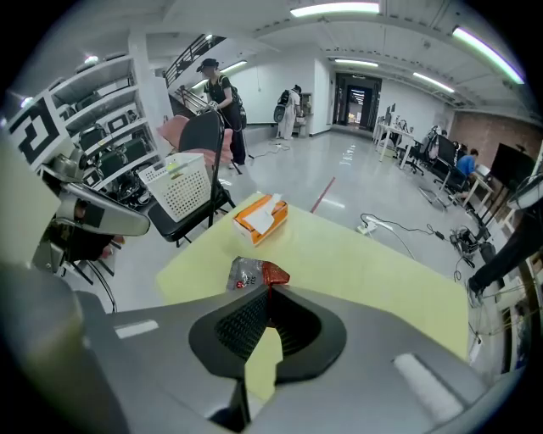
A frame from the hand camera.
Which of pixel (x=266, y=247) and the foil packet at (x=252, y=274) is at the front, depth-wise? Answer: The foil packet at (x=252, y=274).
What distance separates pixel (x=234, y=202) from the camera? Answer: 1256 mm.
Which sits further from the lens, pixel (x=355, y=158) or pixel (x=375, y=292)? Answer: Pixel (x=355, y=158).
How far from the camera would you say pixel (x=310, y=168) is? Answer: 1741 mm.
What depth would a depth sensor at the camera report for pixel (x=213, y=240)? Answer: 384 mm.
